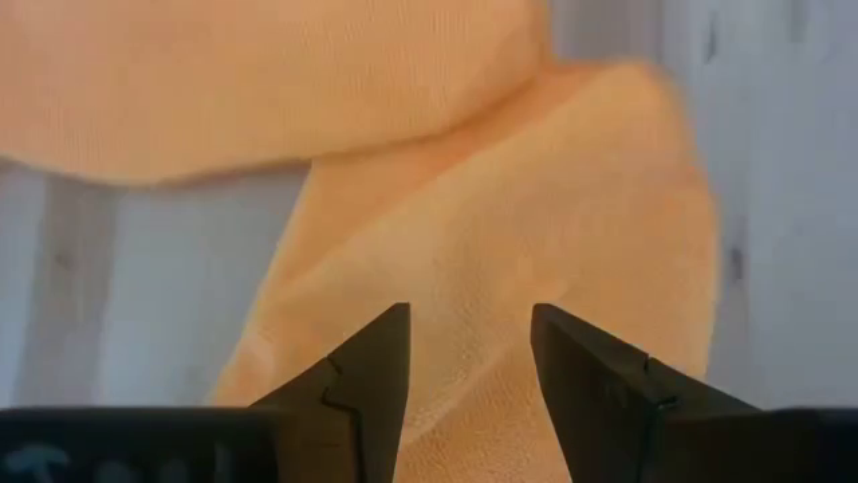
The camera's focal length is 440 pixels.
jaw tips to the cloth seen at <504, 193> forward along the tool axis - 4.4cm
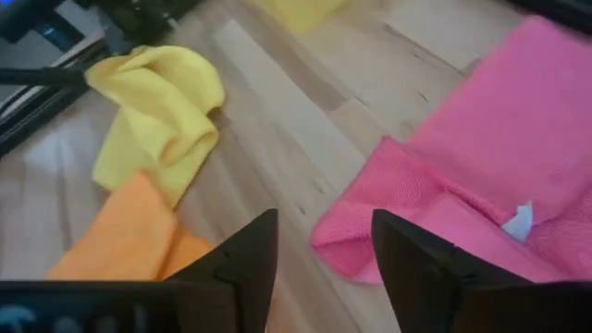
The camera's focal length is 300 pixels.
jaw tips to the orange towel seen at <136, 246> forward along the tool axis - 18.9cm
